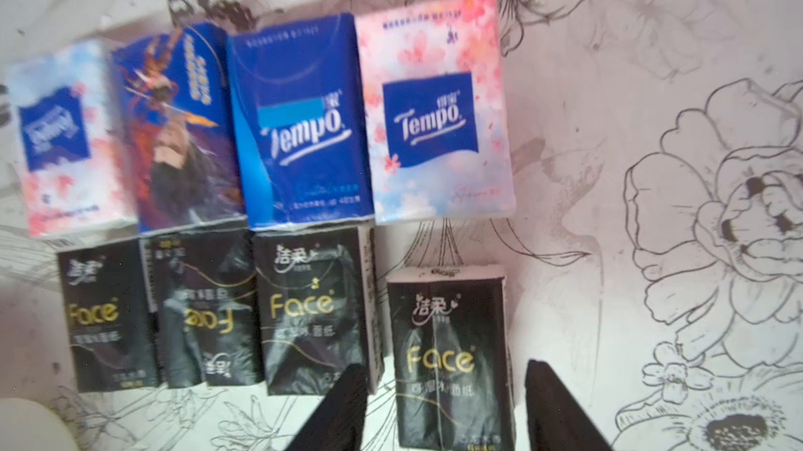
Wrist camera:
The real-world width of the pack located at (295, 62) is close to 52 mm.
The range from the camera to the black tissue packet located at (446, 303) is 125 mm.
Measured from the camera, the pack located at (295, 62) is 125 mm away.
